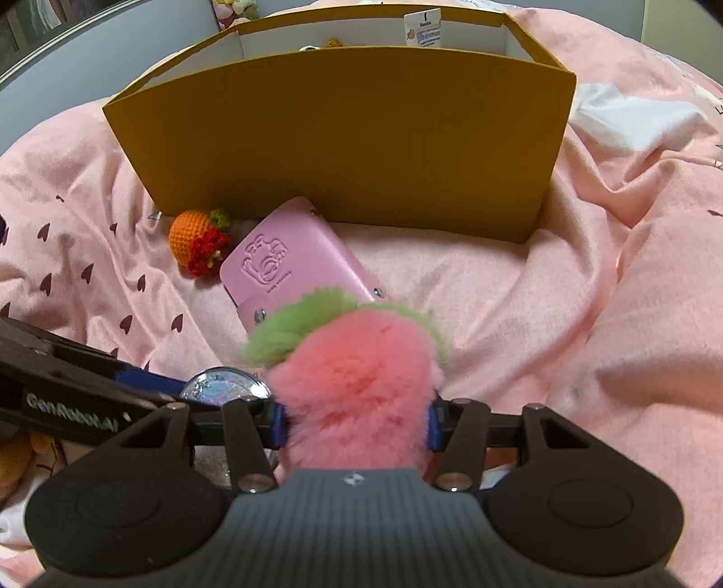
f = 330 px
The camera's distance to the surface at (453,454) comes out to 0.067 m.
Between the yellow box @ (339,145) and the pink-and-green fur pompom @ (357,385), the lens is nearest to the pink-and-green fur pompom.
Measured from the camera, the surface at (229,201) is 0.228 m away.
